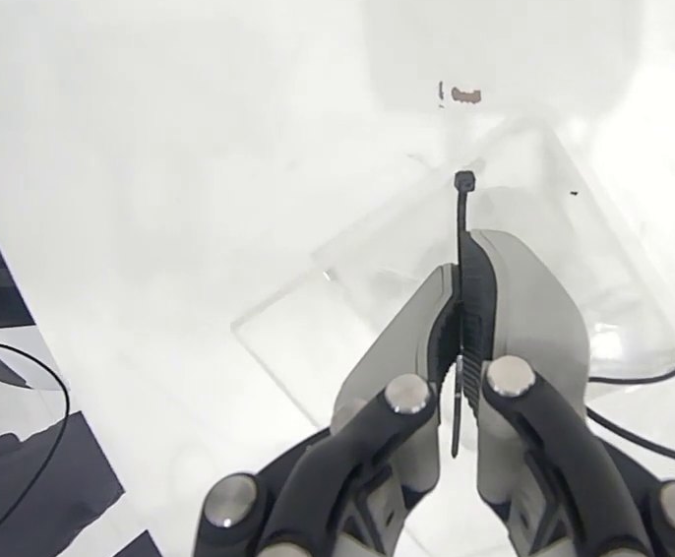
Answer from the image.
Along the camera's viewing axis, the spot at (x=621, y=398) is 5.1 inches out.
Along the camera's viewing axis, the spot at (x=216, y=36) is 5.5 inches out.
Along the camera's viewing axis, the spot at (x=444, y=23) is 4.4 inches out.
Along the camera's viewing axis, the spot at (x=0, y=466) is 27.5 inches out.
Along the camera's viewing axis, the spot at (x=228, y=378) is 7.8 inches out.
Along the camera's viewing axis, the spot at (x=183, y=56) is 5.8 inches out.
